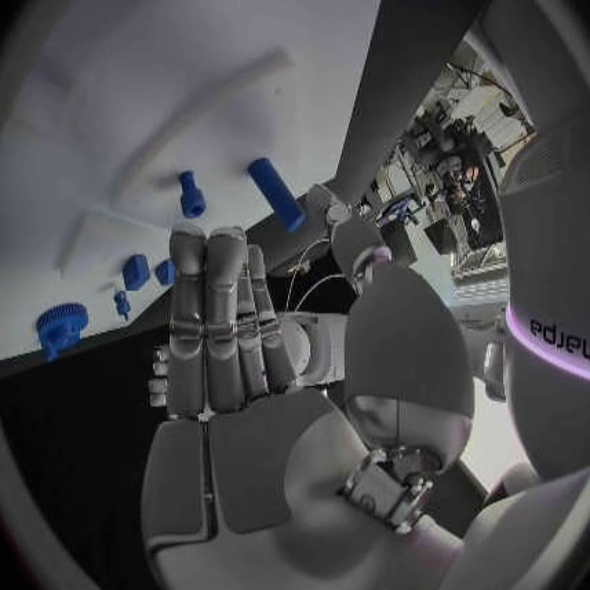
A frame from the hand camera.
(1) the small blue peg @ <190, 195> further from lens than the blue cylinder @ <275, 192>
A) Yes
B) No
Solution: B
(2) distance from camera to the point at <175, 179>?
A) 4.2 centimeters
B) 8.8 centimeters
C) 18.5 centimeters
D) 38.8 centimeters
Solution: B
(3) Quick sanity check: the point at <436, 163> more than 100 centimeters out from the camera?
A) Yes
B) No
Solution: A
(4) How far away does the point at <363, 175> sit from the point where this was shot?
A) 26.6 centimeters
B) 14.1 centimeters
Solution: A
(5) Distance of the point at <383, 134> from the lens?
A) 8.8 centimeters
B) 16.9 centimeters
Solution: B
(6) Does the gap between the lens and the point at <286, 152> exceed 25 centimeters?
A) No
B) Yes
Solution: A
(7) Pick the nearer of the point at <429, 225> and the point at <288, 97>.
A) the point at <288, 97>
B) the point at <429, 225>
Solution: A
